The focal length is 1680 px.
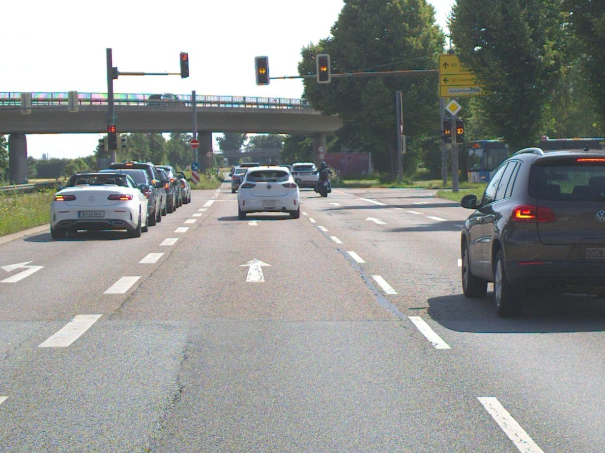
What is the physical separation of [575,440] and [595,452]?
396mm

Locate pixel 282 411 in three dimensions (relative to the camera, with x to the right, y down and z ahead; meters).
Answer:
(-0.13, 1.14, 10.44)

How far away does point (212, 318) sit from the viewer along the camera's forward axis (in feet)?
55.3

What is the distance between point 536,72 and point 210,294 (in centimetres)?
4627

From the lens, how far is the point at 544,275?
15.2m

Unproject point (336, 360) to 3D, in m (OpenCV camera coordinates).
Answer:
(0.27, 1.05, 13.33)

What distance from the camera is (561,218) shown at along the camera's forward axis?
15410 mm

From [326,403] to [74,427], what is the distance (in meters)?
1.76

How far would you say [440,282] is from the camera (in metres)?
22.3

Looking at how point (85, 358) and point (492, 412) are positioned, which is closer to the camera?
point (492, 412)

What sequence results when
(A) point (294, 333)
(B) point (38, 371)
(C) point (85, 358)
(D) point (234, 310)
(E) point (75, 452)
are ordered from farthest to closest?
(D) point (234, 310), (A) point (294, 333), (C) point (85, 358), (B) point (38, 371), (E) point (75, 452)

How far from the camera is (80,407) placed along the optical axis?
10.6 meters

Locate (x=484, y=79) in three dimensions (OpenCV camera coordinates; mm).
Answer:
(8535, -6866, 78943)

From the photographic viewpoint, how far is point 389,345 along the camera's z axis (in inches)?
567

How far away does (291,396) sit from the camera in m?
11.1

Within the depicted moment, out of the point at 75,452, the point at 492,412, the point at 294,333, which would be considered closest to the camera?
the point at 75,452

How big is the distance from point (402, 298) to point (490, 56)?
4550 centimetres

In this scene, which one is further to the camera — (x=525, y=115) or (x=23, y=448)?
(x=525, y=115)

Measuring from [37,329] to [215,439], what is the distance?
680 centimetres

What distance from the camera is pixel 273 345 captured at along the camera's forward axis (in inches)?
567

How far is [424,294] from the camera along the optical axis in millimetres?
20175

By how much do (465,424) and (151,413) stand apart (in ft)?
6.39
